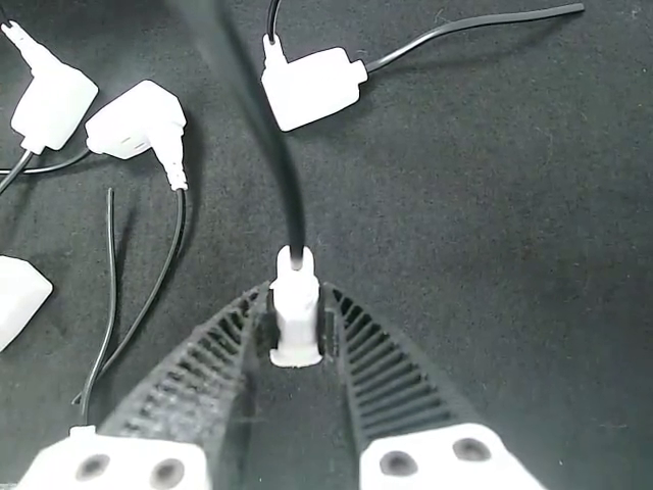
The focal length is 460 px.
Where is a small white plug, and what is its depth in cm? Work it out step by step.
Pixel: (296, 305)
Endpoints: (274, 306), (317, 306)
Size in pixels = 317 − 274 = 43 px
Physical size ≈ 1.2 cm
Distance = focal length × physical size ÷ size in pixels = 460 × 1.2 ÷ 43 = 12.8 cm
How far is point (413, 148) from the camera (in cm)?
25.4
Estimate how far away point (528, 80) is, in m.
0.252
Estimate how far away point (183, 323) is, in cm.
25.0
